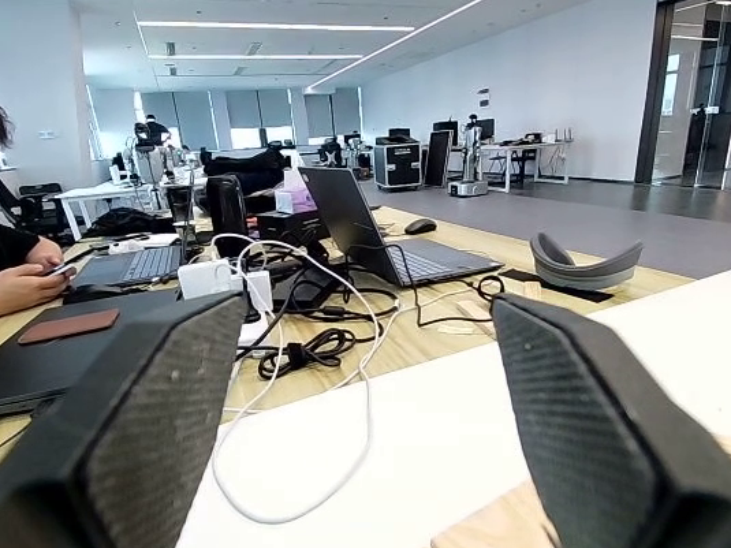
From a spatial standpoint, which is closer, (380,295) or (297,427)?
(297,427)

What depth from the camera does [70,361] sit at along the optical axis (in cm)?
53.5

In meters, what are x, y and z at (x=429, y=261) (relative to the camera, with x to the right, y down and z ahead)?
(0.141, -0.027, 0.911)

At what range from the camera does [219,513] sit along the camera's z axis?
30.9 cm

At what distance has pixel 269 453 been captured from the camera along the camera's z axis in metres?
0.368

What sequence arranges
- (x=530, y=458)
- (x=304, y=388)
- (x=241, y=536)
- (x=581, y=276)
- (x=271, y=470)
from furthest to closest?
1. (x=581, y=276)
2. (x=304, y=388)
3. (x=271, y=470)
4. (x=241, y=536)
5. (x=530, y=458)

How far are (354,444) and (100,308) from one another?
0.579m

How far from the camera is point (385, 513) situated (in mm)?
299

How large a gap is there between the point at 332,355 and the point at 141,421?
0.479 m

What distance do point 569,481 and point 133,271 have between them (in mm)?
1080

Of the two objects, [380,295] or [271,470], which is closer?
[271,470]

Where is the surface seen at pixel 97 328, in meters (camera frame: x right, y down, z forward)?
(-0.406, 0.084, 0.631)

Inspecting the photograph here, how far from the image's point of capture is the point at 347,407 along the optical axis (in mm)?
424

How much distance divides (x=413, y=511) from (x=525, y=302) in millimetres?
271

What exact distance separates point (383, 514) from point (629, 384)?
0.290 m

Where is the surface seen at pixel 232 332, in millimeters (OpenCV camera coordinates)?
(-30, 13, 94)

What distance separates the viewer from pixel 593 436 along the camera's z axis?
6.0 cm

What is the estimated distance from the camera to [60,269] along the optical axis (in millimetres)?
863

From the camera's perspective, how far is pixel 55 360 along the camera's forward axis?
543 mm

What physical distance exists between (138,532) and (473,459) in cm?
33.2

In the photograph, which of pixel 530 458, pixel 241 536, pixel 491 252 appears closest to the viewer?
pixel 530 458

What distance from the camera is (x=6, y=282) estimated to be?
765 millimetres
